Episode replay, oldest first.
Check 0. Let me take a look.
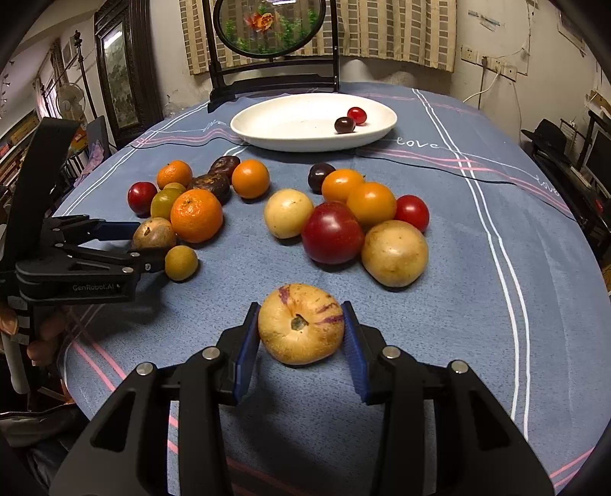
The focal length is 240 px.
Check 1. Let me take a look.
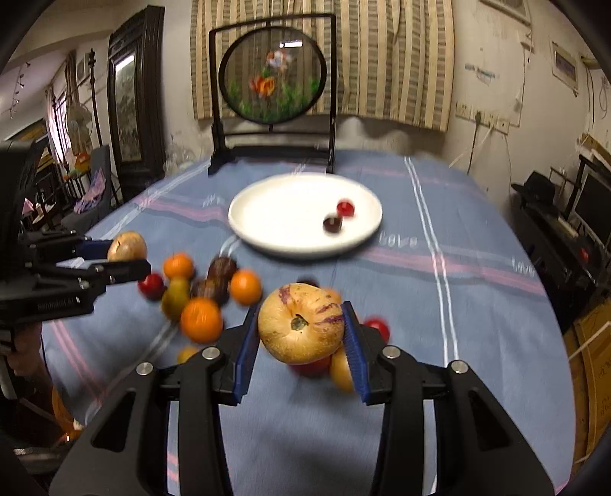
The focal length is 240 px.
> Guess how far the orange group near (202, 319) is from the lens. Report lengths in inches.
That's 8.2 inches.
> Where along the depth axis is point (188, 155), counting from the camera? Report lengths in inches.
Around 57.1 inches.
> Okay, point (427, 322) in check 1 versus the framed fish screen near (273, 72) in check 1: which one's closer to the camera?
Point (427, 322) in check 1, it seems.
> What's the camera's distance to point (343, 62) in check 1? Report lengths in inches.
Looks like 34.0 inches.
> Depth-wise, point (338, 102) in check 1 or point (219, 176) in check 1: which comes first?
Point (219, 176) in check 1 is in front.
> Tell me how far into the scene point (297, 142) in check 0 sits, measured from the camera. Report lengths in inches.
Point (297, 142) in check 0 sits about 9.6 inches away.
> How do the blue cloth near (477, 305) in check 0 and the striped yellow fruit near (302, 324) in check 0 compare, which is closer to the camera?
The closer one is the striped yellow fruit.
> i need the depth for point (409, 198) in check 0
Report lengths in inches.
6.6 inches from the camera.
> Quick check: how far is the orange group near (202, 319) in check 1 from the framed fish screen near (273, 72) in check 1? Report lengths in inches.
About 23.6 inches, straight-line.
